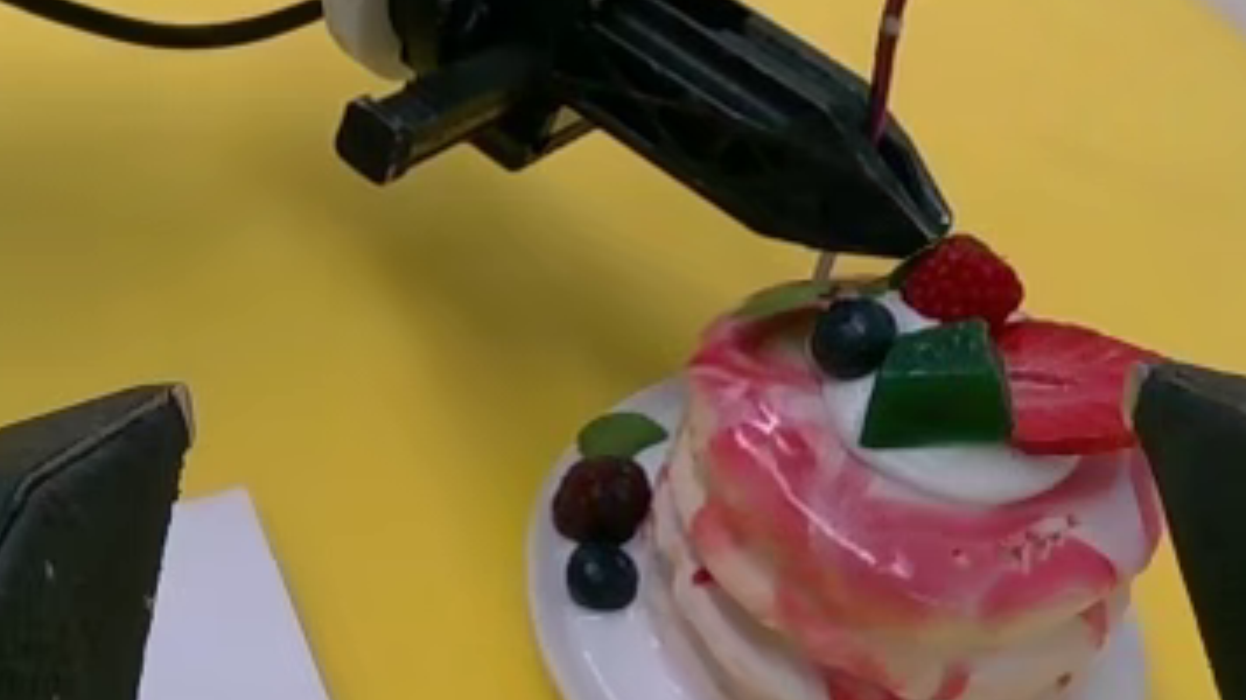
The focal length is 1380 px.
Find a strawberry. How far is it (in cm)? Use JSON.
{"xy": [964, 285], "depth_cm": 21.6}
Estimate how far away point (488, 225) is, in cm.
35.5
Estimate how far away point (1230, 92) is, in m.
0.457
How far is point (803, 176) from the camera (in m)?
0.233
